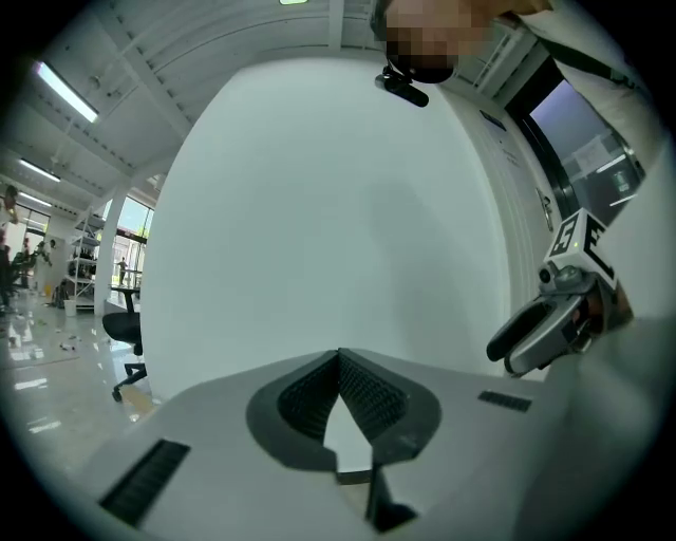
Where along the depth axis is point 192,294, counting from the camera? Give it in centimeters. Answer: 40.8 cm from the camera.
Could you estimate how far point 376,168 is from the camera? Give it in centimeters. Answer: I'd estimate 48.9 cm.
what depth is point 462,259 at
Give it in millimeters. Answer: Close to 447 mm.
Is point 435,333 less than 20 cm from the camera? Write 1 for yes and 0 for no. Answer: 0
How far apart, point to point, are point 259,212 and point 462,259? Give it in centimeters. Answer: About 66.9 cm apart.
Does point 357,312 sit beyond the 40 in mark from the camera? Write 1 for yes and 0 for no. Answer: 0
